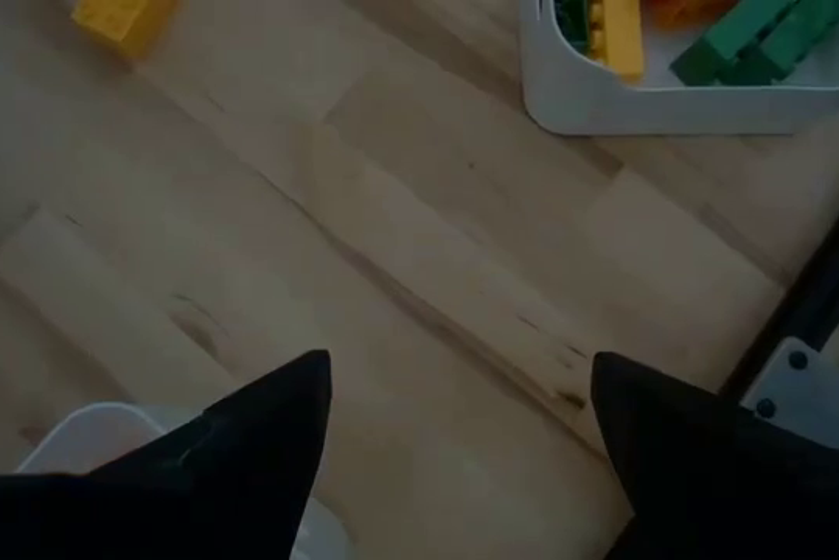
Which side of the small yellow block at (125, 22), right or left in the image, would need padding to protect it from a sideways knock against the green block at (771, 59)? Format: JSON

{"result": "right"}

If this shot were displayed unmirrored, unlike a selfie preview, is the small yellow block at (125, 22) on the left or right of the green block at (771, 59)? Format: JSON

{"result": "left"}

